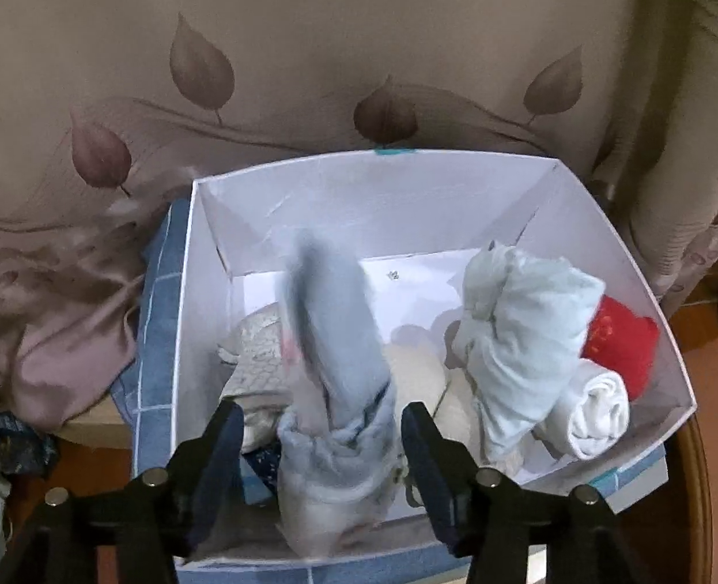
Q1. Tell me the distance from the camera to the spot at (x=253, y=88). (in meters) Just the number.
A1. 0.246

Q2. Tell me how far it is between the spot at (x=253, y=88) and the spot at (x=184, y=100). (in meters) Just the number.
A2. 0.065

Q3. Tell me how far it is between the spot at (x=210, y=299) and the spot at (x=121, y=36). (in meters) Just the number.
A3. 0.219

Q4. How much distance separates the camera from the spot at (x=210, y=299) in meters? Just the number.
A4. 0.221

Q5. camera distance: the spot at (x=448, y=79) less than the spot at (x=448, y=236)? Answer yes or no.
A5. Yes

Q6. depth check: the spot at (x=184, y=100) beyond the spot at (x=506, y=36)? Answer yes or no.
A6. Yes

